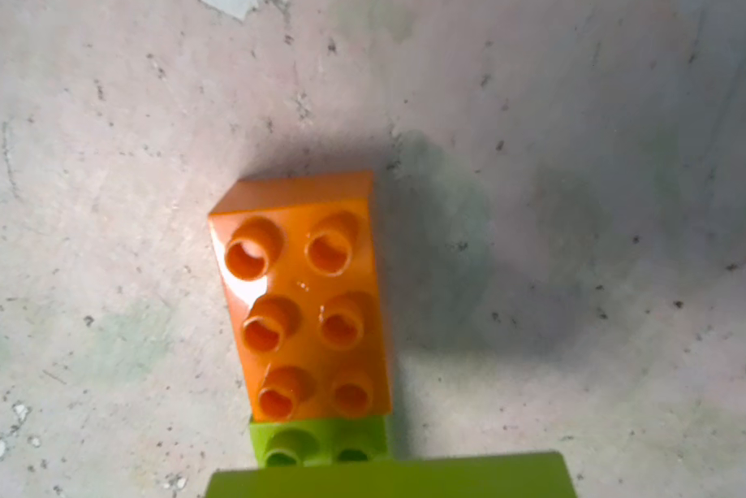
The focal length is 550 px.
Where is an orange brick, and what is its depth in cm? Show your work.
Location: (288, 229)
Edges: (228, 306), (378, 292)
Apparent span = √((378 - 228)² + (306 - 292)²) = 151 px
True span ≈ 3.0 cm
Distance = focal length · true span / apparent span = 550 · 3.0 / 151 = 10.9 cm
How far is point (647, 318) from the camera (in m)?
0.132
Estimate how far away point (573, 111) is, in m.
0.117
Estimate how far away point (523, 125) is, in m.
0.118
